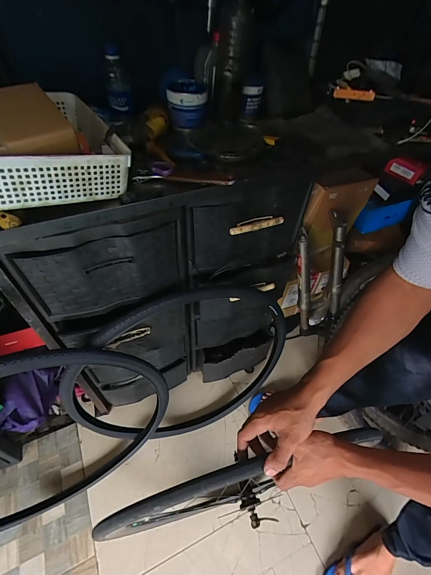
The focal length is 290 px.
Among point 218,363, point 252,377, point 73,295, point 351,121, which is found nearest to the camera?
point 73,295

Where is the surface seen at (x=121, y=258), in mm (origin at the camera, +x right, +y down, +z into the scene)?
(-193, -59, 591)

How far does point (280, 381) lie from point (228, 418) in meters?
0.26

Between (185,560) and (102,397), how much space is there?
1.785ft

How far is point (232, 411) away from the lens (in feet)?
3.60

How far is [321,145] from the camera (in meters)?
0.71

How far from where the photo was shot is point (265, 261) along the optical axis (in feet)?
2.67

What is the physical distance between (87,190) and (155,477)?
0.94m

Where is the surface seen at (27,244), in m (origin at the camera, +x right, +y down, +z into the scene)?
(-0.315, -0.071, 0.478)

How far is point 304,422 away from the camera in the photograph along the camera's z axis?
1.383ft

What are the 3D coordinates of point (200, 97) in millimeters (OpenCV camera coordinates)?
(-38, -464, 699)

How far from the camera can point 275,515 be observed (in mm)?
919

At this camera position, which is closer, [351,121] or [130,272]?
[130,272]

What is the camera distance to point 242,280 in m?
0.77

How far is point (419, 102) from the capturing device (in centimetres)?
76.2

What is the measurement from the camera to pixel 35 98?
18.26 inches

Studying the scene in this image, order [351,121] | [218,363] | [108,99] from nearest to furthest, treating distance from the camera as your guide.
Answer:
[108,99], [351,121], [218,363]

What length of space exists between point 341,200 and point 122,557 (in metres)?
1.23

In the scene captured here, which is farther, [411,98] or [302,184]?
[411,98]

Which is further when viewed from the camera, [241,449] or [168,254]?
[168,254]

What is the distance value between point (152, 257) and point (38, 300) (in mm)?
249

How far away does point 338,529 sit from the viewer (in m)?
0.90

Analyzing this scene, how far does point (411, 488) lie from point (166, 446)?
85.7 centimetres
